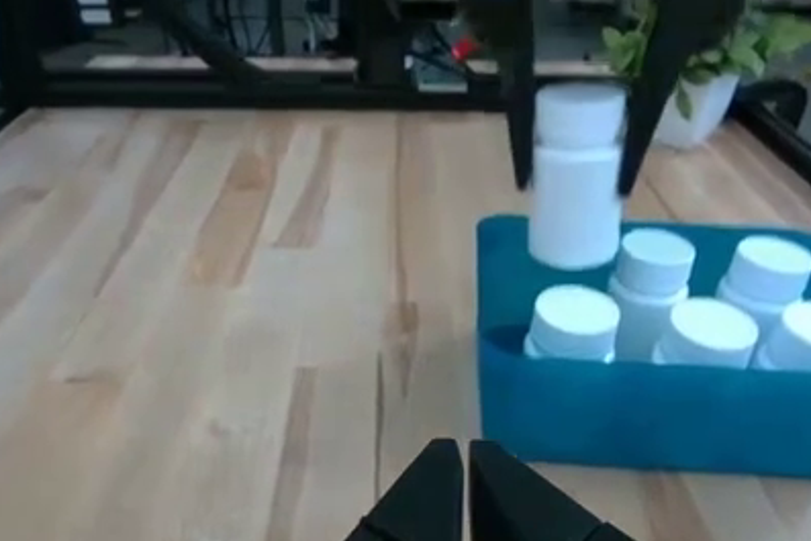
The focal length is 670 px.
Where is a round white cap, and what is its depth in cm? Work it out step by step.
Pixel: (575, 313)
Endpoints: (535, 318), (618, 326)
Size in the image = √((618 - 535)² + (326 - 318)²) = 83 px
Actual size ≈ 3.5 cm
Depth = focal length × actual size / size in the image = 670 × 3.5 / 83 = 28.3 cm
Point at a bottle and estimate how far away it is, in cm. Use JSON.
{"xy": [656, 254], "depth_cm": 32.6}
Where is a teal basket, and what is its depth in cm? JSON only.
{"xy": [626, 415], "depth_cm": 28.4}
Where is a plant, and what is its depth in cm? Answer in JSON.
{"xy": [767, 37], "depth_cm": 53.8}
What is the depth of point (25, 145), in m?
0.602
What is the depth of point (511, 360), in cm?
27.1
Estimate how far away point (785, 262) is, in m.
0.322
